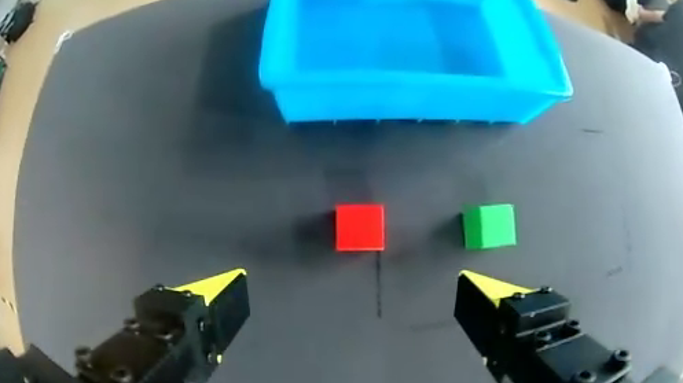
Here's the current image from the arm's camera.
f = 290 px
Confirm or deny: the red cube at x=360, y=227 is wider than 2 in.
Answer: no
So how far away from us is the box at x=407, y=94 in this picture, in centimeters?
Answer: I'd estimate 18.5 cm.
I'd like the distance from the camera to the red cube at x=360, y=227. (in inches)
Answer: It's 7.1 in away.
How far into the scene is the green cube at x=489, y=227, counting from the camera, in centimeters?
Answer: It's about 18.1 cm away.
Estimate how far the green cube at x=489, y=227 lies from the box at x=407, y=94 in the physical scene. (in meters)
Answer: Close to 0.107 m.
